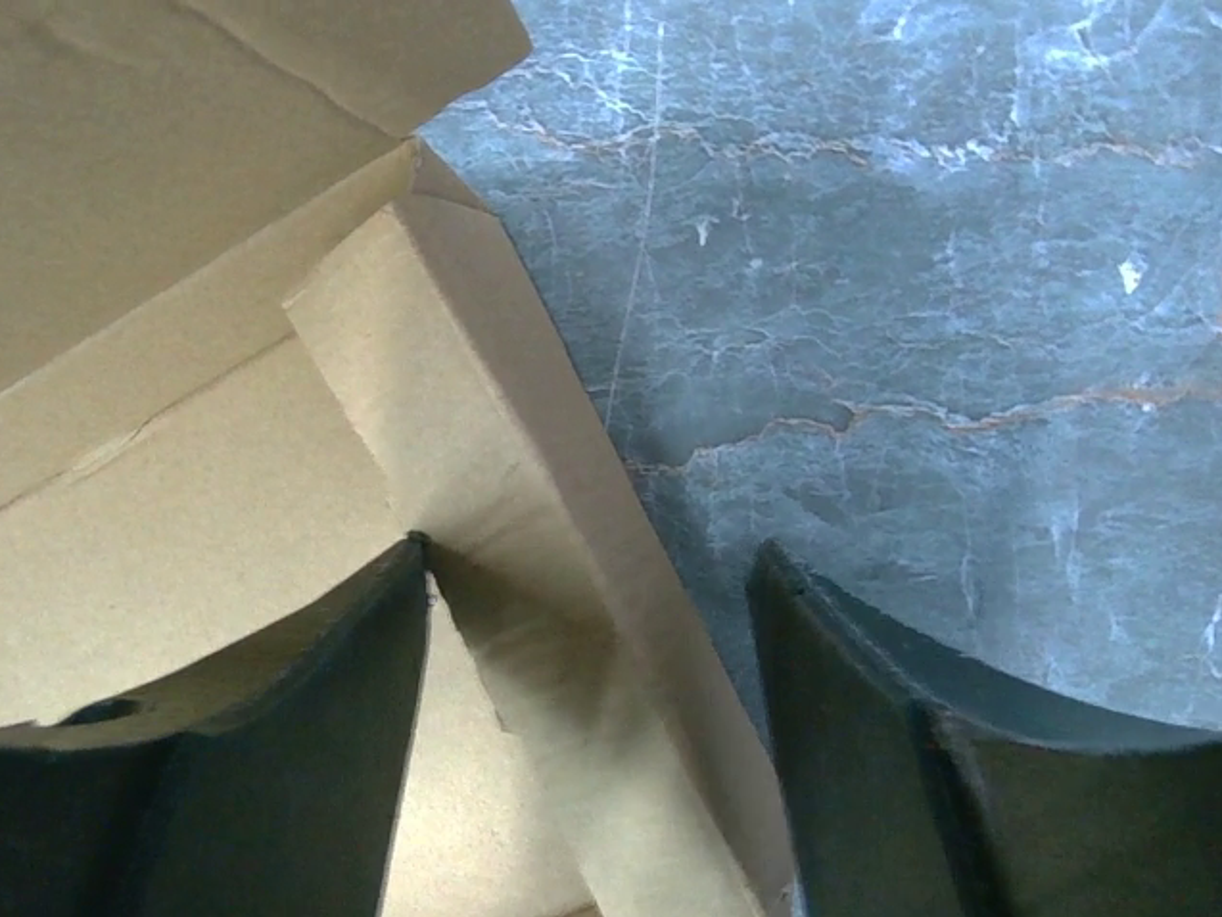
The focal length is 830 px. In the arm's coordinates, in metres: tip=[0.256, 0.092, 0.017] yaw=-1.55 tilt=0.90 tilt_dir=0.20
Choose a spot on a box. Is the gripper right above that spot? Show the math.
Box: pixel (181, 363)
Spot straight below the gripper: (589, 556)
Offset right in the image ≈ -0.077 m
Offset up in the image ≈ 0.036 m
Image right, in the arm's axes = (cos(yaw), sin(yaw)) = (cos(-1.55), sin(-1.55)) = (0.021, -1.000)
Image up, in the arm's axes = (-sin(yaw), cos(yaw)) = (1.000, 0.021)
Move = offset right · image right + offset up · image up = -0.077 · (0.021, -1.000) + 0.036 · (1.000, 0.021) = (0.034, 0.078) m
Target = tip + move = (0.256, 0.092) + (0.034, 0.078) = (0.290, 0.170) m
Distance to move = √(0.034² + 0.078²) = 0.085 m
Lined up (within 0.02 m)? 0.085 ≥ 0.02, so no
